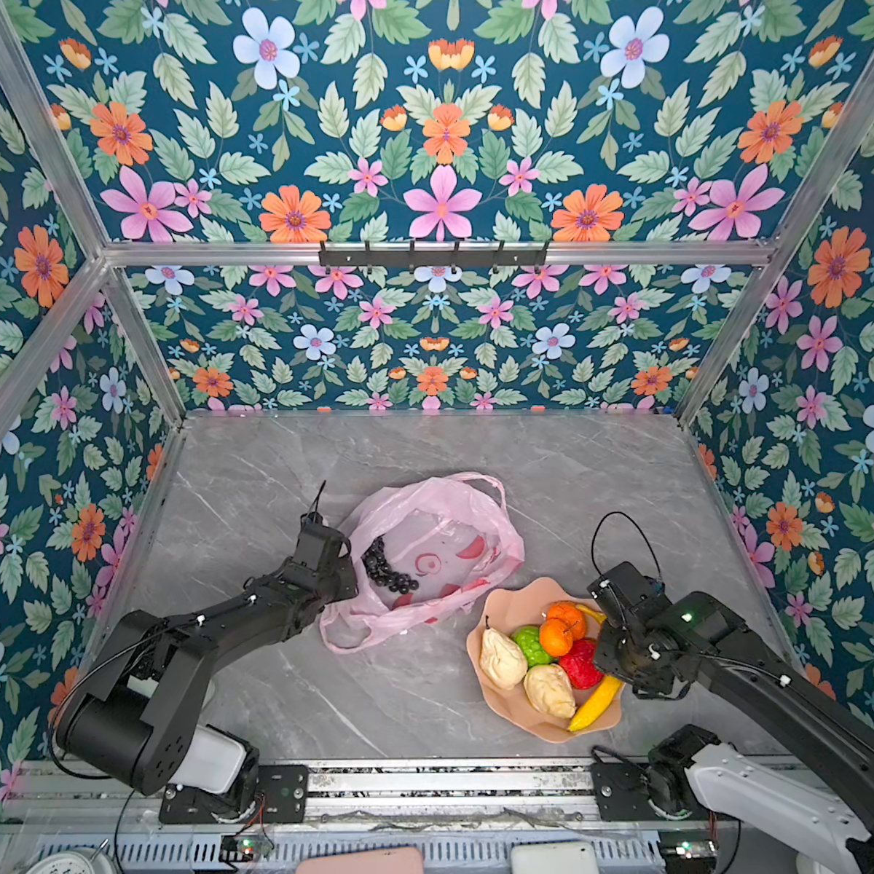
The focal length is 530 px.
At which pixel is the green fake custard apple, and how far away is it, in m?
(528, 636), 0.838 m
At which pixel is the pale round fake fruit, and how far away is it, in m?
(503, 658), 0.796 m
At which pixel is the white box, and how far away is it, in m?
(574, 854), 0.689 m
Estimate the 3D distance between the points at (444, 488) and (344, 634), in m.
0.301
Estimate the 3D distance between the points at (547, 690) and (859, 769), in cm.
39.3
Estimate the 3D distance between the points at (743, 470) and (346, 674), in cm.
87.1
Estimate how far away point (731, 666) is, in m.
0.513
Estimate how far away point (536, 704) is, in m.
0.794
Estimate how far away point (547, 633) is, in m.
0.809
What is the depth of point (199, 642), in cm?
49.0
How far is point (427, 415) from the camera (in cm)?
124.1
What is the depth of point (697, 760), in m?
0.640
